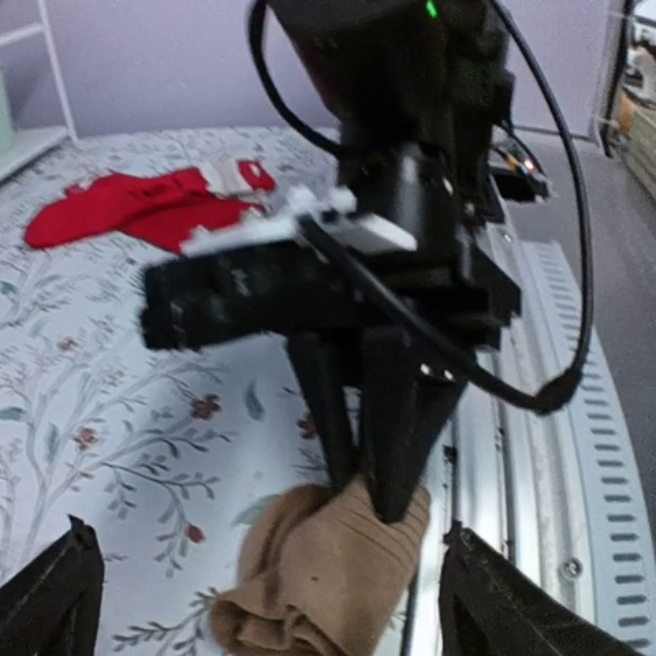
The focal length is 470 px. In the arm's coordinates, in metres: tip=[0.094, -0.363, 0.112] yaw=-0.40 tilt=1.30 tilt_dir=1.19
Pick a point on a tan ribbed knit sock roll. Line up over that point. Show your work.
Tan ribbed knit sock roll: pixel (324, 573)
Where the gripper would land: (280, 613)
Offset right in the picture ≈ 0.014 m
Offset up in the picture ≈ 0.013 m
Picture right, in the arm's axes = (cos(yaw), sin(yaw)) = (cos(-0.40), sin(-0.40)) = (0.921, -0.389)
Picture up, in the arm's axes = (-sin(yaw), cos(yaw)) = (0.389, 0.921)
Move = offset right × picture right + offset up × picture up = 0.014 × (0.921, -0.389) + 0.013 × (0.389, 0.921) = (0.018, 0.007) m
Goal = tip + move = (0.094, -0.363) + (0.018, 0.007) = (0.112, -0.356) m
Length of the move = √(0.018² + 0.007²) = 0.019 m
Already lined up (within 0.02 m)? 0.019 < 0.02, so yes
